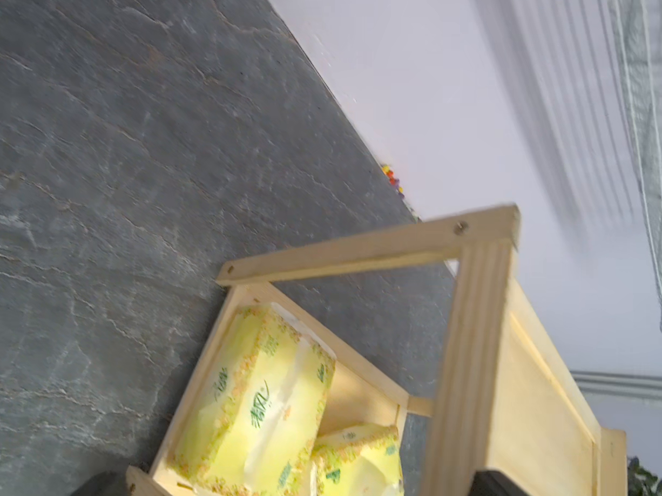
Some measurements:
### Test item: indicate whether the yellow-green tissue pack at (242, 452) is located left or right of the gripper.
My answer: left.

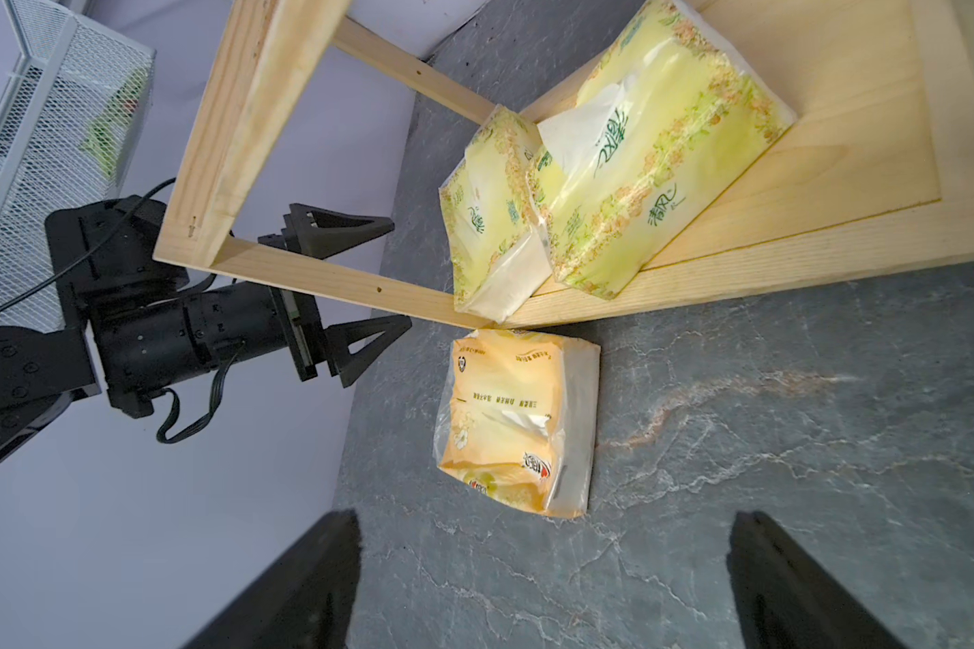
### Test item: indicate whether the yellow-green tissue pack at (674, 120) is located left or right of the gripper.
My answer: right.

